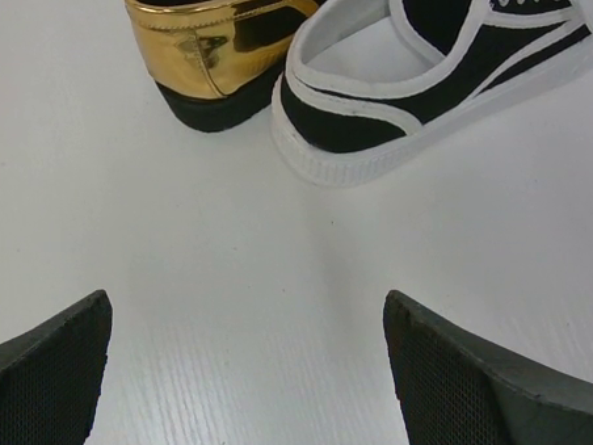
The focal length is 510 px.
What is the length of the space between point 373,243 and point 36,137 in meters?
0.234

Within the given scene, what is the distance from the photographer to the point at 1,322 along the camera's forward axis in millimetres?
310

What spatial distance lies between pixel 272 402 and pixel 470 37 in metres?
0.210

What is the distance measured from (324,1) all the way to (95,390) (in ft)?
0.717

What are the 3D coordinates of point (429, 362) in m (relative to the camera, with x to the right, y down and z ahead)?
(0.028, 0.030, 0.111)

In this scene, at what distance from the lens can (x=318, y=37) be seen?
250 millimetres

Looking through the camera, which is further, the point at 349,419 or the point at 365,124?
the point at 349,419

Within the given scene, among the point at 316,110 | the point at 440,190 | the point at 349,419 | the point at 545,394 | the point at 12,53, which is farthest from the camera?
the point at 12,53

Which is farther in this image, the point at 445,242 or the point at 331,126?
the point at 445,242

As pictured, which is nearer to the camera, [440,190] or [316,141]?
[316,141]

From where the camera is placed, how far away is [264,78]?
0.954 feet

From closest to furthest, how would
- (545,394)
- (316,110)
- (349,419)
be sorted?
1. (545,394)
2. (316,110)
3. (349,419)

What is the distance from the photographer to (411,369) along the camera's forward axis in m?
0.124

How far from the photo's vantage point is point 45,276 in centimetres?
31.4

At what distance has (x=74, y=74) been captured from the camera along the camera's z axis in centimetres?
34.1

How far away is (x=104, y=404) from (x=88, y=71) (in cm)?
21.9

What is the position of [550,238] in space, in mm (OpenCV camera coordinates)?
(137, 9, 290)

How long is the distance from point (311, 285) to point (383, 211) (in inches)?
2.34

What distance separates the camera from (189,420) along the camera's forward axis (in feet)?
0.943

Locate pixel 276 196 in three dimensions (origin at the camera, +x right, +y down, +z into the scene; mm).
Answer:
(-13, -16, 310)

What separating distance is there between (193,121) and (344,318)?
14.8 centimetres

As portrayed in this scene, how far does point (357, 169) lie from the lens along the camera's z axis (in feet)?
0.921

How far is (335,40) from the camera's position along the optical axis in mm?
270
